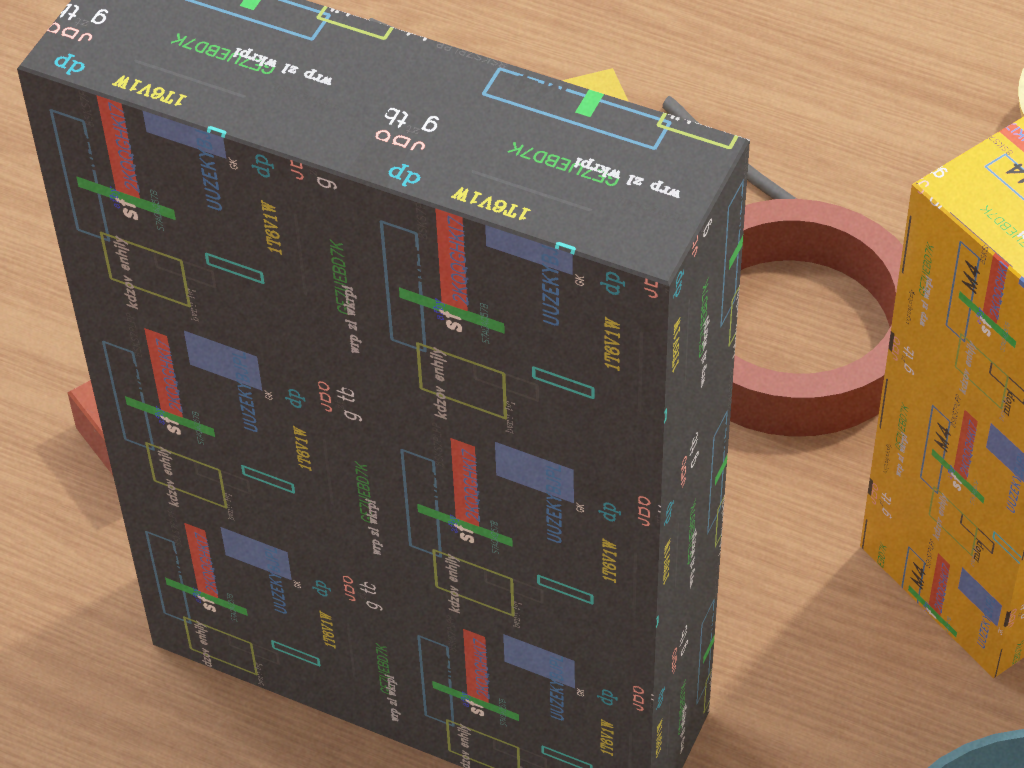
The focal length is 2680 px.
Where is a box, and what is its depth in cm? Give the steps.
Location: (403, 369)
Endpoints: (86, 362), (730, 408)
Size in the image = sqrt((730 - 86)**2 + (408 - 362)**2) = 646 px
Physical size ~ 20.0 cm
Distance from the camera = focal length * physical size / size in the image = 2680 * 20.0 / 646 = 83.0 cm
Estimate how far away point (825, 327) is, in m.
1.040
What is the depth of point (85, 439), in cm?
101.2
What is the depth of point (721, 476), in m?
0.817
